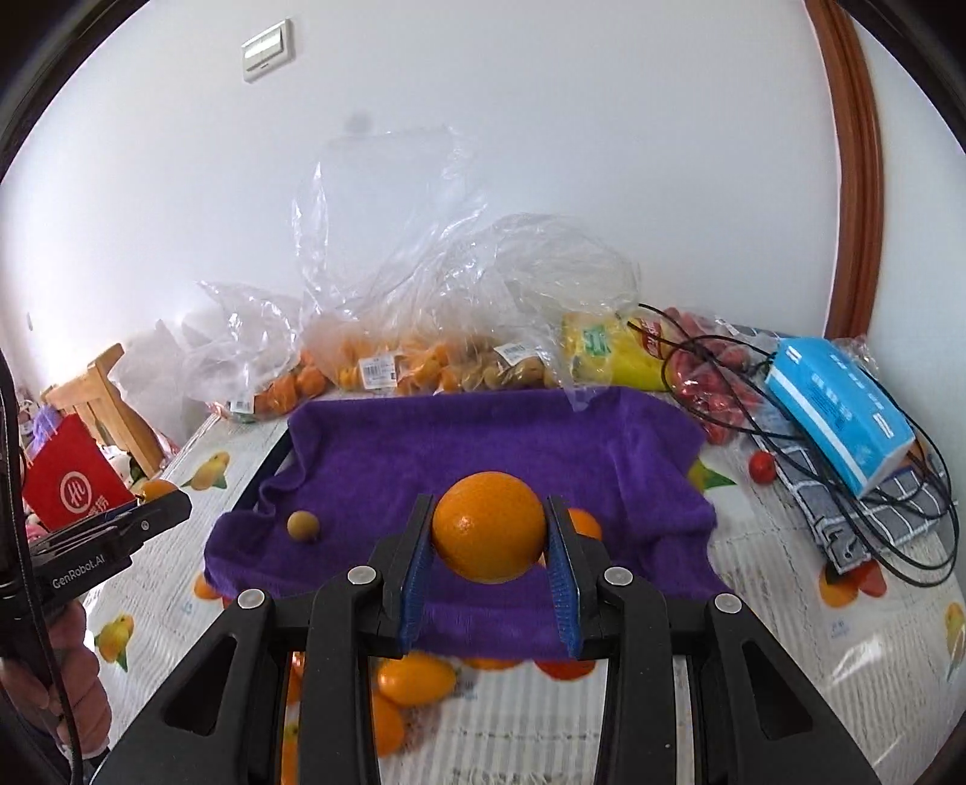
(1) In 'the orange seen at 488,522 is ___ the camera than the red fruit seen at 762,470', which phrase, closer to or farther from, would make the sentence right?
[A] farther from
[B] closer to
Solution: B
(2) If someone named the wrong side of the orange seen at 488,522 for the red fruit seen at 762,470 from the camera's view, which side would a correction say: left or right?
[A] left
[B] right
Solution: B
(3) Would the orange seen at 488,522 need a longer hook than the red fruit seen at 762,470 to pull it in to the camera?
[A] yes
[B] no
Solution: B
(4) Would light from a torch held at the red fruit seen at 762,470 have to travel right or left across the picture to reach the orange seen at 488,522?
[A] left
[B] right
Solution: A
